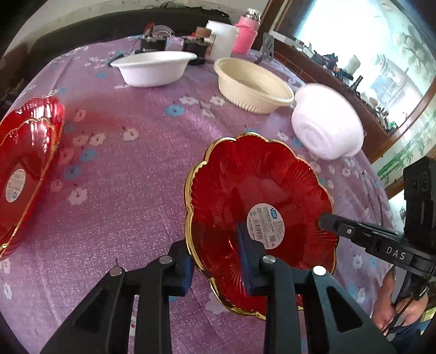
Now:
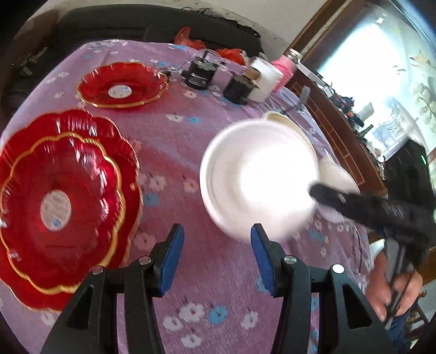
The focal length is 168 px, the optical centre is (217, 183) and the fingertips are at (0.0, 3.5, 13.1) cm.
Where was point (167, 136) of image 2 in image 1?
[112, 100]
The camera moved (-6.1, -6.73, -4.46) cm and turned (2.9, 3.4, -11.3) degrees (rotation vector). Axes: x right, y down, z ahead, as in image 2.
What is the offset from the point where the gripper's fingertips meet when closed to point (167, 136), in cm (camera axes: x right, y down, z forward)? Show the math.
In image 1: (112, 100)
Lens distortion: too large to triangulate
Depth ≈ 22.1 cm
Right of the camera ≈ -7.1 cm
Down from the camera ≈ -6.6 cm
Offset = (right, down, depth) - fingertips = (-7.1, -6.6, 22.1) - (0.0, 3.5, 13.1) = (-7.1, -10.1, 9.0) cm
Would the fingertips close on that exact spot? no
